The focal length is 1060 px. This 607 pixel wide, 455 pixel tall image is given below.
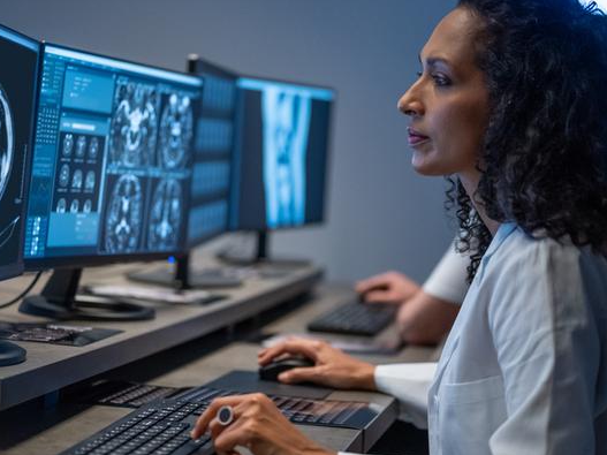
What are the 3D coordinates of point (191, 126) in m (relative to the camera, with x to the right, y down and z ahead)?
(-0.23, -0.21, 2.17)

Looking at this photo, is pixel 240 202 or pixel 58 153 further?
pixel 240 202

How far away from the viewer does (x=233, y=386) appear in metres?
1.77

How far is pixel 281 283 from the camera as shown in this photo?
2.70 meters

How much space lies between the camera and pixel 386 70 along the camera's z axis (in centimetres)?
372

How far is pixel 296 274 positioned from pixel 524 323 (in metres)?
1.75

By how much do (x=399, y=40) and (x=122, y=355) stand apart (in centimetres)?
224

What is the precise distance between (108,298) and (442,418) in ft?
2.85

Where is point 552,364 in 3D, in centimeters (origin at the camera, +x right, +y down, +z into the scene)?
(27, 15, 116)

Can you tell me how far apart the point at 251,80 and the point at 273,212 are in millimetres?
408

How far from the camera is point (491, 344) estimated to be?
129 centimetres

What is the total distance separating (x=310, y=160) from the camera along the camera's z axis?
324cm

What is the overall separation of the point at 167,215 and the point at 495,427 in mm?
1020

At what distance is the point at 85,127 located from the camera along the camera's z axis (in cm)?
177

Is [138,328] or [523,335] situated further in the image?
[138,328]

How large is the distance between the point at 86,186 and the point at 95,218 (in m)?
0.07

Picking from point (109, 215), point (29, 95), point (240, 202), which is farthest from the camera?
point (240, 202)

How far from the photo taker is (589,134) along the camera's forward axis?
4.27ft

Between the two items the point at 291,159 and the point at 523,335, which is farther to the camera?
the point at 291,159

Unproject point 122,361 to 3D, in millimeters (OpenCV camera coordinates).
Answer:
(-287, 212, 1669)

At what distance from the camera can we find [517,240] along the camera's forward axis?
4.13 feet

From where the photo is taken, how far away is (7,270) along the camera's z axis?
1.55 meters

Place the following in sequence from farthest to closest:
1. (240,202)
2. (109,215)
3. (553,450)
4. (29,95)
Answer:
(240,202) > (109,215) > (29,95) > (553,450)
